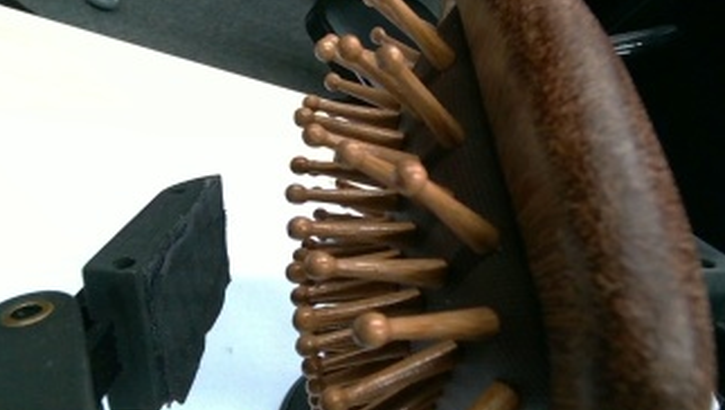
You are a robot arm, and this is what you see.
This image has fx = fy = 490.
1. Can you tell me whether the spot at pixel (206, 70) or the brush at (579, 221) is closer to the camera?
brush at (579, 221)
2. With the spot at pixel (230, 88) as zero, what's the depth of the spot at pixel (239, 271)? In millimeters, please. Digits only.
-96
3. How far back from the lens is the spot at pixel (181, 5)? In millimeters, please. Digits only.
1329
